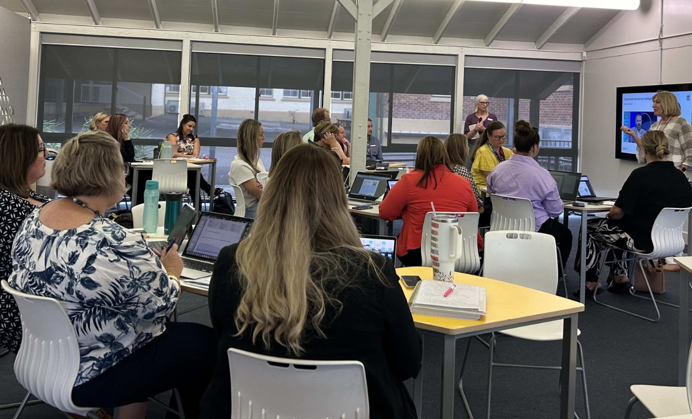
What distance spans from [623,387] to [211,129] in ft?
25.8

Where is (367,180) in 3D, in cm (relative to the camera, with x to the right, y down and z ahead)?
(19, -25, 520)

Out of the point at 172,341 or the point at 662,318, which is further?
the point at 662,318

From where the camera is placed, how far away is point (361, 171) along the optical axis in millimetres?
6027

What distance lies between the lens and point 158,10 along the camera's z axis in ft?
29.5

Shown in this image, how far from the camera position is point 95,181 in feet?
6.61

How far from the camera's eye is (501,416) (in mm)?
2771

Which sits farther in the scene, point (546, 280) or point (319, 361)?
point (546, 280)

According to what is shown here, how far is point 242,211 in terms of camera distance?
442 centimetres

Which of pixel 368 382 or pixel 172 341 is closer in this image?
pixel 368 382

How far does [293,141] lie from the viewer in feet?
13.1

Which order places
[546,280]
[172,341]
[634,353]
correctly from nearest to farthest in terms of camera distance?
[172,341], [546,280], [634,353]

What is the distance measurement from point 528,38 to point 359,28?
5098 mm

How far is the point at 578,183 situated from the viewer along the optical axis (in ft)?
17.0

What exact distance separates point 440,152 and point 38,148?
2.20 m

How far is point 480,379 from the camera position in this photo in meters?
3.19

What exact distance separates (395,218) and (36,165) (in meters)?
2.13

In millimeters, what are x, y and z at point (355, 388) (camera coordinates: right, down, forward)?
(22, 419, 1436)

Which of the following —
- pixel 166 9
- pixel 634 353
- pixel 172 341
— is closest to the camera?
pixel 172 341

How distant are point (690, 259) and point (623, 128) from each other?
4.78 m

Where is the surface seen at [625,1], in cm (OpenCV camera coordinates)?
(386, -287, 849)

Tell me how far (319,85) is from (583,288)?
249 inches

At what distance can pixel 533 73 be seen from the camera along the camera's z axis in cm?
1043
